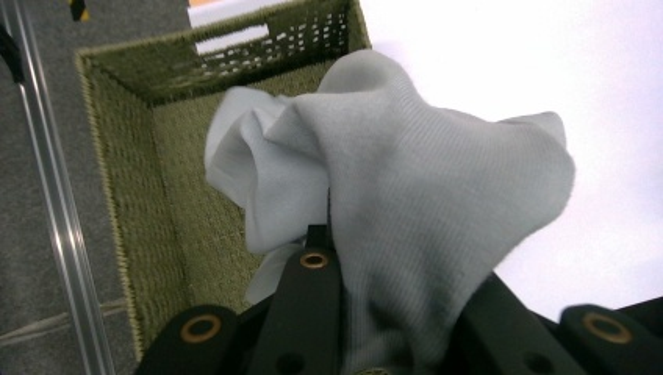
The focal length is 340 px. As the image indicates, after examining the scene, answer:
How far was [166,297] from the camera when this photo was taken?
0.340 m

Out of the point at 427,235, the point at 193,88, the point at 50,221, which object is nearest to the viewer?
the point at 427,235

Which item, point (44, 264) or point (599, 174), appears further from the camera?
point (44, 264)

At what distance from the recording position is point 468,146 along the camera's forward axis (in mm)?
73

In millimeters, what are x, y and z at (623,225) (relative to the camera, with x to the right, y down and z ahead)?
(355, 46, 410)

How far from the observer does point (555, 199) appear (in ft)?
0.224

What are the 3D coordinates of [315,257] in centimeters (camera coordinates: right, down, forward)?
(-0.4, 1.6, 8.0)

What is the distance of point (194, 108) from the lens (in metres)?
0.410

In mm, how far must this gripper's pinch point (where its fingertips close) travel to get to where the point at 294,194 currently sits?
23

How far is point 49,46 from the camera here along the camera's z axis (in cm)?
108.9

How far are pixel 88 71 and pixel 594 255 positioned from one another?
0.580 metres

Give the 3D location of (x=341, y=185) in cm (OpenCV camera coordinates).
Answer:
(0.2, -0.1, 8.0)

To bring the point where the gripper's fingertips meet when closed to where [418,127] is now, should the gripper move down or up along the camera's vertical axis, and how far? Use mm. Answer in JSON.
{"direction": "up", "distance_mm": 21}

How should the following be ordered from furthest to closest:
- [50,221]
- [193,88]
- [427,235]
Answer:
[50,221]
[193,88]
[427,235]

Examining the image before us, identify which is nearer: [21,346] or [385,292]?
[385,292]

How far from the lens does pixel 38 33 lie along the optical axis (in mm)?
1091

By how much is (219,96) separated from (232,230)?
163mm

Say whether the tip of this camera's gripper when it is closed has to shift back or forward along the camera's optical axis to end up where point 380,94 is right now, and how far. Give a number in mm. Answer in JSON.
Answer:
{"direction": "back", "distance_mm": 33}

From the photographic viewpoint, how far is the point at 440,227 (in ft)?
0.226

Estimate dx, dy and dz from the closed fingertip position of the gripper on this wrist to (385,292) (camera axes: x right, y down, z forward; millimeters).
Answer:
(2, 15, -40)

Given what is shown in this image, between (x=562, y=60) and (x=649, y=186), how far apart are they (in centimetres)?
18.8

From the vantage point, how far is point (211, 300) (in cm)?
39.5

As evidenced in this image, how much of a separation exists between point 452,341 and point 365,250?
0.025 metres

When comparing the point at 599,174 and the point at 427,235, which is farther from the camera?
the point at 599,174

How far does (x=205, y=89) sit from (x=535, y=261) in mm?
448

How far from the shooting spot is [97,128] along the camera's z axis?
0.295m
